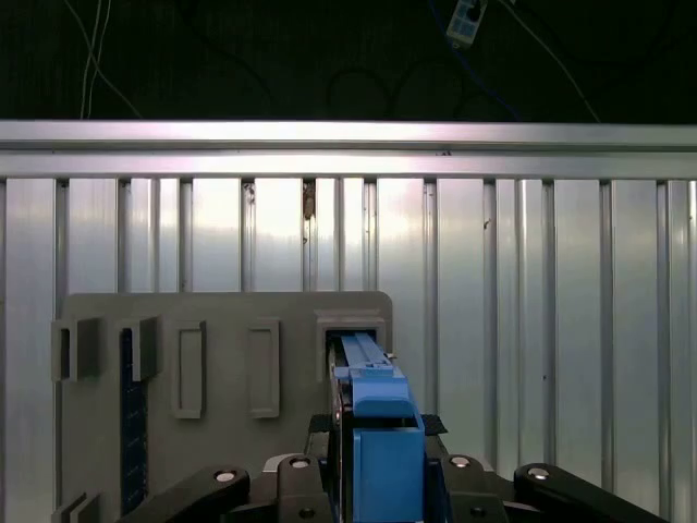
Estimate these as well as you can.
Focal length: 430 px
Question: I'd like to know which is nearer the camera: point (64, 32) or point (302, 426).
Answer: point (302, 426)

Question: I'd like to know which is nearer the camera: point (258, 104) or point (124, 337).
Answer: point (124, 337)

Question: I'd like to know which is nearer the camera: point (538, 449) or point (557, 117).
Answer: point (538, 449)

